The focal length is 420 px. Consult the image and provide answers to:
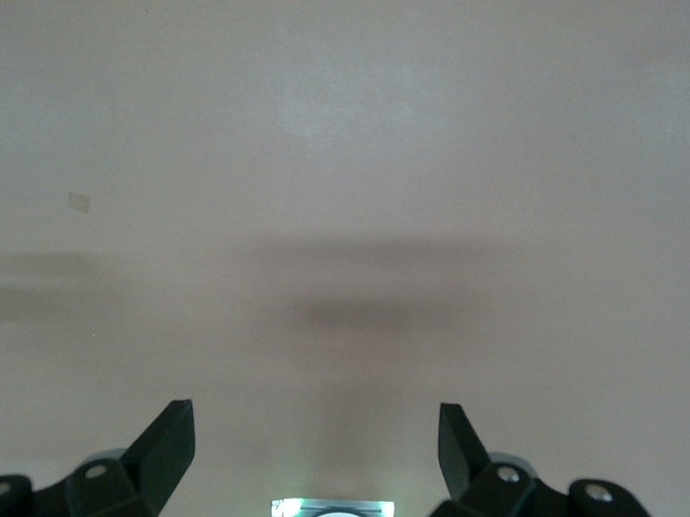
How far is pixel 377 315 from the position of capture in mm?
590

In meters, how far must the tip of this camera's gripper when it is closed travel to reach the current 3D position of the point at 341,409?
0.49

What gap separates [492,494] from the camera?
0.10 metres

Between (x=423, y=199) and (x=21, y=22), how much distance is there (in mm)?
550

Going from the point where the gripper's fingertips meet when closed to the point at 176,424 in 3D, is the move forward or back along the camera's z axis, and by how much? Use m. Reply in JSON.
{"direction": "back", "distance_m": 0.029}

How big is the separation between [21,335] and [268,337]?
36.8cm

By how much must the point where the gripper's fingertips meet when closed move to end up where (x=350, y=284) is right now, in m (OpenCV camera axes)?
(0.015, -0.025, 0.417)

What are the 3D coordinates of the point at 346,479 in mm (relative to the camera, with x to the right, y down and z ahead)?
(-2, 346, 653)

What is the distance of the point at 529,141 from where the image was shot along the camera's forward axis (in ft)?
1.75

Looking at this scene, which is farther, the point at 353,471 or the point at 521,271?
the point at 353,471

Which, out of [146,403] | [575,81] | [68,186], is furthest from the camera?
[146,403]

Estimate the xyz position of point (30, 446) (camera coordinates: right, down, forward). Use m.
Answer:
(-0.499, 0.294, 0.652)

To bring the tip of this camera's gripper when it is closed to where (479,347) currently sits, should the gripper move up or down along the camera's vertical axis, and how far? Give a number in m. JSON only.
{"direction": "down", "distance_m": 0.066}

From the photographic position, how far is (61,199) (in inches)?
22.18

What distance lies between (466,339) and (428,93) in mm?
339

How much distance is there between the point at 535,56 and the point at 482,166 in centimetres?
14.4

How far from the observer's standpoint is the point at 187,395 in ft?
2.05

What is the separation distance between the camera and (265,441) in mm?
640

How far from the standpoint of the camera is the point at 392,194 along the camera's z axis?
552 mm

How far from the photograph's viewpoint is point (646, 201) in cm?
54.7

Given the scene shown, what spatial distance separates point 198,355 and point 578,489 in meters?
0.59

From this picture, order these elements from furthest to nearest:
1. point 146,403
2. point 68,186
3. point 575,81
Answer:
1. point 146,403
2. point 68,186
3. point 575,81

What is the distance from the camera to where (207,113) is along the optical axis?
534 mm

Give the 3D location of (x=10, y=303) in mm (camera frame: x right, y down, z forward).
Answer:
(-489, 62, 598)

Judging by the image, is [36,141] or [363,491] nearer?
[36,141]

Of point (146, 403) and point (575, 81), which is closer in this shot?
point (575, 81)

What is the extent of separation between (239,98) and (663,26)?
1.719 feet
